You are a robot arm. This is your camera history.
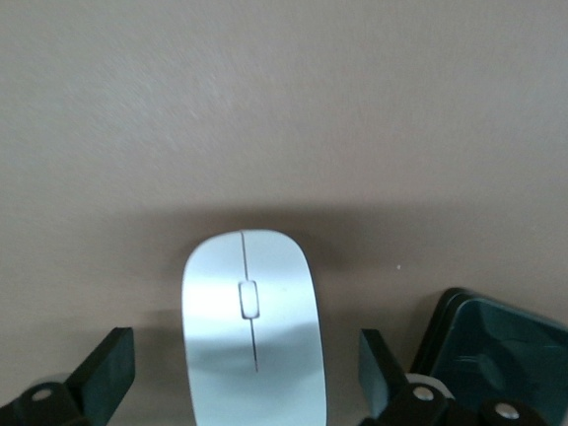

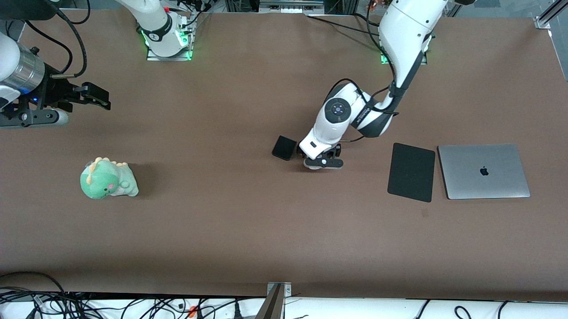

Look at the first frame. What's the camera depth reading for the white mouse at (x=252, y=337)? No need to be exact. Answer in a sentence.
The white mouse at (x=252, y=337) sits about 0.16m away.
